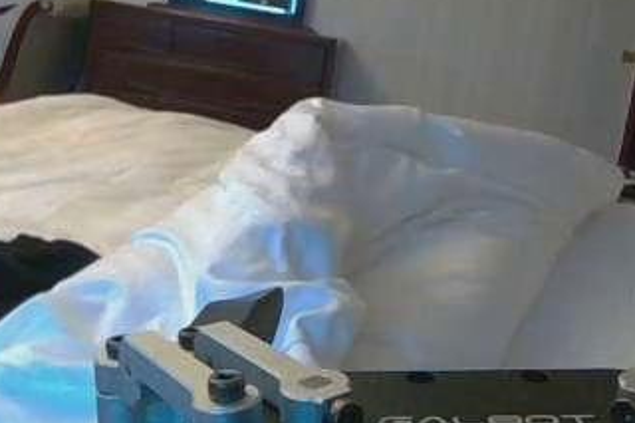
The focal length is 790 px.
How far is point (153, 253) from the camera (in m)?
0.641
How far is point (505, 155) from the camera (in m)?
1.234
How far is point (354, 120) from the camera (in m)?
0.961
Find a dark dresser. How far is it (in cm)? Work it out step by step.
Location: (163, 58)
Edge pixels: (89, 47), (329, 86)
Size in pixels = √((329 − 89)² + (86 − 47)²) = 243 px
Physical size ≈ 113.7 cm
Depth = focal length × physical size / size in pixels = 790 × 113.7 / 243 = 369.6 cm
